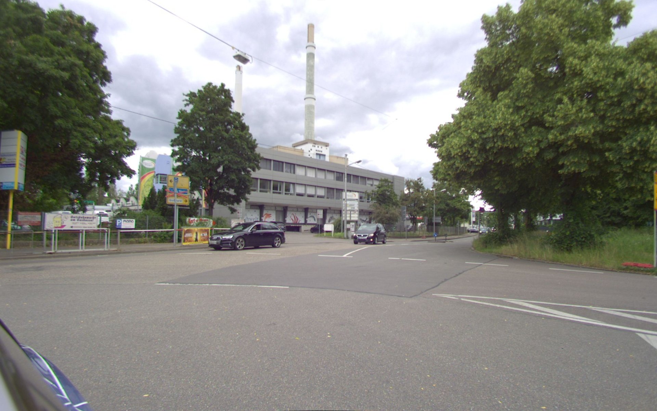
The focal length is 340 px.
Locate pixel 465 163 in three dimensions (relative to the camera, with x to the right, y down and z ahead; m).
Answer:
(6.81, -1.89, 16.37)

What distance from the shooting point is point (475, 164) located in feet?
53.1

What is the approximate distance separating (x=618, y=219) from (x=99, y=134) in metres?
55.9

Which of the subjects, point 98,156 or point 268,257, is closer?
point 268,257

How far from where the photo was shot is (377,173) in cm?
7371

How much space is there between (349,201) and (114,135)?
88.3 feet

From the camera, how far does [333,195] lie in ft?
209

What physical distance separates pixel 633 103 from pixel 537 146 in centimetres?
325

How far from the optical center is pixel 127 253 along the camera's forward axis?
15.1 m

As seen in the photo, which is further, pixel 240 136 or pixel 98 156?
pixel 240 136

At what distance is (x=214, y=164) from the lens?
2465cm

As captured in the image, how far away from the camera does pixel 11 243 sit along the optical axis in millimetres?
15436

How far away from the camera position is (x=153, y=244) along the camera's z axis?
20.1 m

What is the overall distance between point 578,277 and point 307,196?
165 ft

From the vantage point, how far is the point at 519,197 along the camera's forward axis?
80.3ft

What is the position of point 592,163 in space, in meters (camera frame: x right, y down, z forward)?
(11.59, -1.72, 14.68)

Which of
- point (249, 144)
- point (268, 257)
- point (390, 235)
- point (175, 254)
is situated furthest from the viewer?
point (390, 235)

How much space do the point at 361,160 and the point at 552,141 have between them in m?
22.8

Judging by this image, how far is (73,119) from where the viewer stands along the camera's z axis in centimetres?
1667

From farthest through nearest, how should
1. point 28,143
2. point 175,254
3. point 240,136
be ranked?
point 240,136, point 28,143, point 175,254

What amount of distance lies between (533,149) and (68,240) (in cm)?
2226

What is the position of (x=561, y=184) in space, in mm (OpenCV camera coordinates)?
(11529, -958, 16547)

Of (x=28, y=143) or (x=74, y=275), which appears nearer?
(x=74, y=275)
